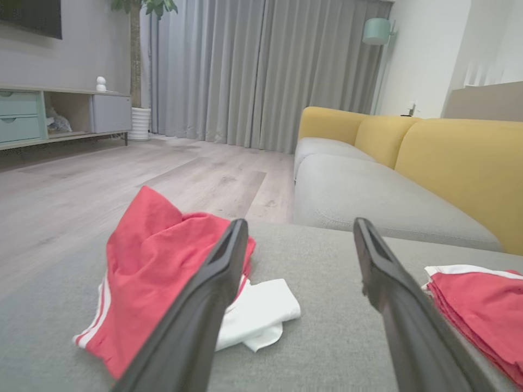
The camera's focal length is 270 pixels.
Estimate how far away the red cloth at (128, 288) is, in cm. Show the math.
True size ~ 16.5 cm
Opposite edges: (87, 350), (180, 213)
Apparent size = sqrt((180 - 87)**2 + (350 - 213)**2) = 166 px
Depth = focal length * true size / apparent size = 270 * 16.5 / 166 = 26.8 cm
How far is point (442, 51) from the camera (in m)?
1.917
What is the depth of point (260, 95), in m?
3.640
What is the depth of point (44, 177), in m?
1.564
